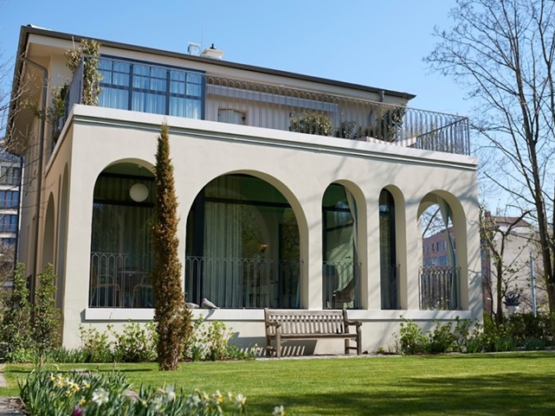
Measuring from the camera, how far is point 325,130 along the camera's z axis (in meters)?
15.6

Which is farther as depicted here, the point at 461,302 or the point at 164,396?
the point at 461,302

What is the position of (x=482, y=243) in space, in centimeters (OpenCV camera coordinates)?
(762, 132, 2586)

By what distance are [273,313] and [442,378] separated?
4.77 metres

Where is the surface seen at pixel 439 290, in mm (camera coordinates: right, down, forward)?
(3780, 1920, 16260)

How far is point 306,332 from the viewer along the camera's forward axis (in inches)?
531

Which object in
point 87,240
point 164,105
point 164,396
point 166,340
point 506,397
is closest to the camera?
point 164,396

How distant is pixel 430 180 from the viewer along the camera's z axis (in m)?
16.0

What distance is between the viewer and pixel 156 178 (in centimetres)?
1027

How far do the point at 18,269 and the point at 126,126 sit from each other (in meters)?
3.14

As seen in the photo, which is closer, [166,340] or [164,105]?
[166,340]

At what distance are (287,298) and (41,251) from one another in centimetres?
635

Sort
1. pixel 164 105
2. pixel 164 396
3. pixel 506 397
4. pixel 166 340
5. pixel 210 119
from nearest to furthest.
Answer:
pixel 164 396 → pixel 506 397 → pixel 166 340 → pixel 164 105 → pixel 210 119

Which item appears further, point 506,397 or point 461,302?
point 461,302

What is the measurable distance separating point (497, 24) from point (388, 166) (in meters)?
7.11

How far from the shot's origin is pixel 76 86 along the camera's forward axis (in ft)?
45.6

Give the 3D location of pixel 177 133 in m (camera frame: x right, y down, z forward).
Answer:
(-1.88, -1.40, 13.09)

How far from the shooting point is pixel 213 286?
14.4 meters

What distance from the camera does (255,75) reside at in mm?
19707

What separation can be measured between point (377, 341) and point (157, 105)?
266 inches

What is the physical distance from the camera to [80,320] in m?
11.8

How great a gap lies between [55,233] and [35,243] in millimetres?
4031

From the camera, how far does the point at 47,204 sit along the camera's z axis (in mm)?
16499
